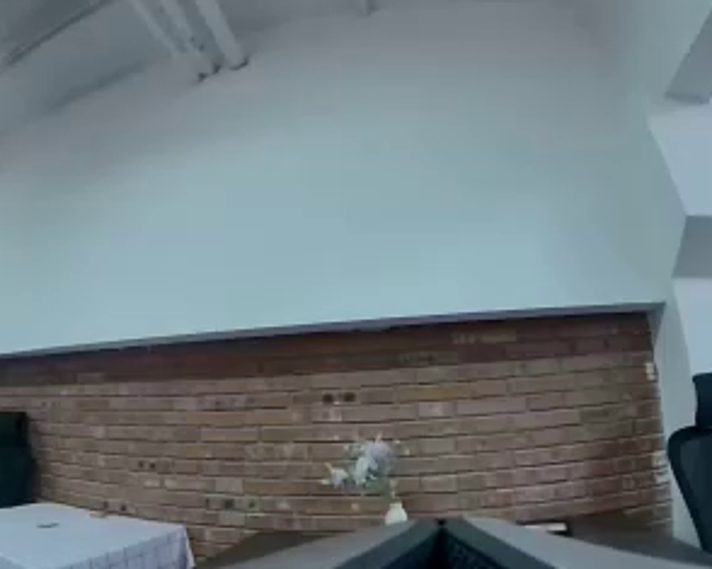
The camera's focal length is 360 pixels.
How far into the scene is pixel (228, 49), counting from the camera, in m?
around 1.610 m
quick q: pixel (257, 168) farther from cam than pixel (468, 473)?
yes
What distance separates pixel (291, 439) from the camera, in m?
around 1.142 m
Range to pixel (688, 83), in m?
around 0.868 m
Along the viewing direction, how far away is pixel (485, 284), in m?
around 1.047 m
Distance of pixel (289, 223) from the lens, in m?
around 1.278 m
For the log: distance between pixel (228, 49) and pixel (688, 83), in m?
around 1.904 m
